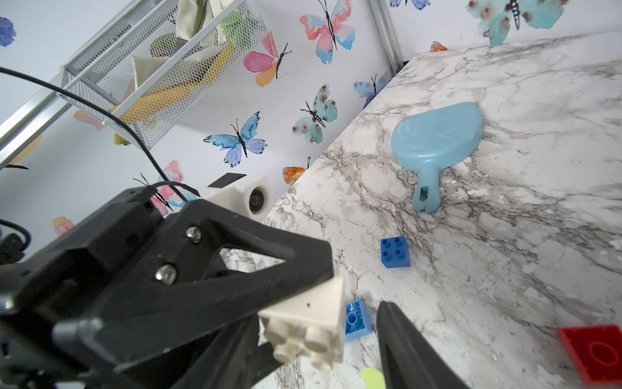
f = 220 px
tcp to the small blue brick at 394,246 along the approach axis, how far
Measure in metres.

0.165 m.

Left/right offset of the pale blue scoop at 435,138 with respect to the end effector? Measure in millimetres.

189 mm right.

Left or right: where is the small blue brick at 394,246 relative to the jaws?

Right.

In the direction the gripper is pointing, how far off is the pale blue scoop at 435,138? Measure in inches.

11.0 in.

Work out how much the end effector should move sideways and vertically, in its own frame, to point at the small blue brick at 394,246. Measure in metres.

0.105 m right, 0.098 m down.

